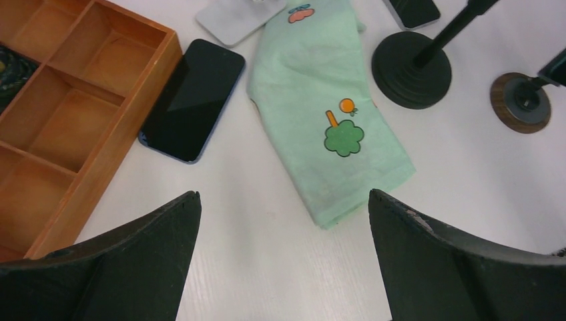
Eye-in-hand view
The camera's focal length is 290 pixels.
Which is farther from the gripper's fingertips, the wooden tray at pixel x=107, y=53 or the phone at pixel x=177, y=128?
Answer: The wooden tray.
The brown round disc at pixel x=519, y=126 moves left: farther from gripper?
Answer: Nope.
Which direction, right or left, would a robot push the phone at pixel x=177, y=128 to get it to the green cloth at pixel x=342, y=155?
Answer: Right.
